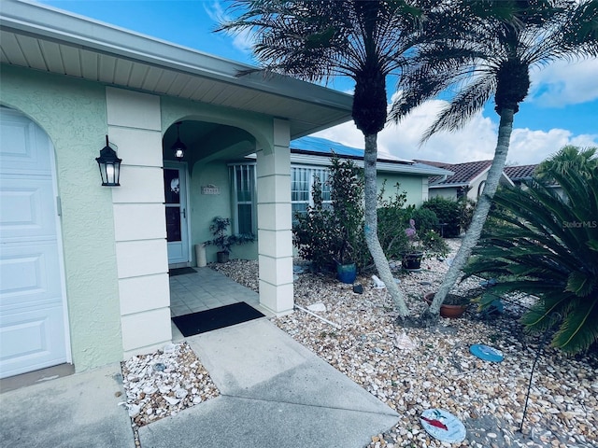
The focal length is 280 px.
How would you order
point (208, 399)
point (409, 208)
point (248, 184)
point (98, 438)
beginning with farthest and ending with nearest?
point (248, 184) > point (409, 208) > point (208, 399) > point (98, 438)

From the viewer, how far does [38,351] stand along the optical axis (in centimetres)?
280

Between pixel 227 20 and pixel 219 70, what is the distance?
2.24ft

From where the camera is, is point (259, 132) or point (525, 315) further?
point (259, 132)

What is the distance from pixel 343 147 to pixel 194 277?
799 cm

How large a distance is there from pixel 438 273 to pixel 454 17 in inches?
202

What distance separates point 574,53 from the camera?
128 inches

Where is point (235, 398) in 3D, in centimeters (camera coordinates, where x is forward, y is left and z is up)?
(248, 55, -152)

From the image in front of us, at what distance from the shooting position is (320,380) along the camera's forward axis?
2.72 metres

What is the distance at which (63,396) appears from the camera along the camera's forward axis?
248cm

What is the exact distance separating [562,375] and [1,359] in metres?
5.27

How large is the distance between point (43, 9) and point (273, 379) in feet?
11.4

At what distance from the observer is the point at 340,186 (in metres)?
5.70

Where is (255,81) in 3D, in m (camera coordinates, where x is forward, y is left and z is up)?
(3.07, 0.47, 1.53)

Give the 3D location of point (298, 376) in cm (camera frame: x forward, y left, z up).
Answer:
(278, 0, -149)

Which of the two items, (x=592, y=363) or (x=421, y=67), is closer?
(x=592, y=363)

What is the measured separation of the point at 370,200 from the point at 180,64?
2.57m

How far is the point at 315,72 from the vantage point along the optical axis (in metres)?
3.56

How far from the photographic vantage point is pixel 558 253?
10.4 ft

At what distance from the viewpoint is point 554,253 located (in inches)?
127

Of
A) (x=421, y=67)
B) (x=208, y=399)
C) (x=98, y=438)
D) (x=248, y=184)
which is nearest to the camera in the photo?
(x=98, y=438)

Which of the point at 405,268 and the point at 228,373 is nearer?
the point at 228,373

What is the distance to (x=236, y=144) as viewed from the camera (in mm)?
5051
